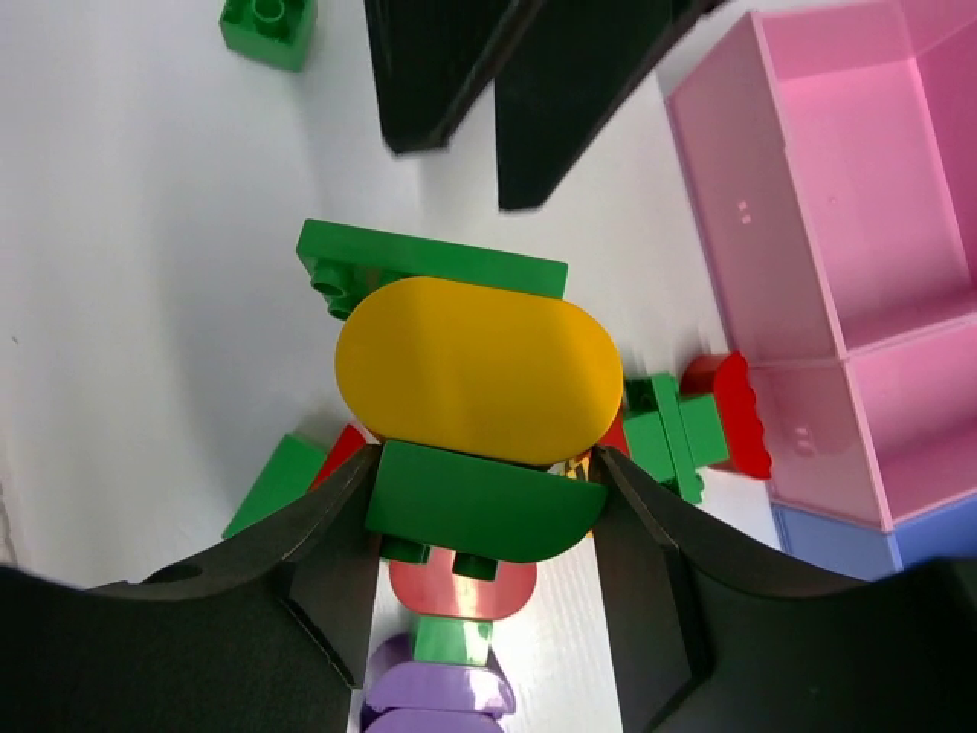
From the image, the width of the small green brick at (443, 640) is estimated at 1.8 centimetres.
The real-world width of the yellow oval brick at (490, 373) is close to 3.5 centimetres.
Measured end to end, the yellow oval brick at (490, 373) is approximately 6.0 centimetres.
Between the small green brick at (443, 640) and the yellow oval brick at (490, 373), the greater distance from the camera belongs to the small green brick.
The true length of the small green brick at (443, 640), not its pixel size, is 3.2 centimetres.
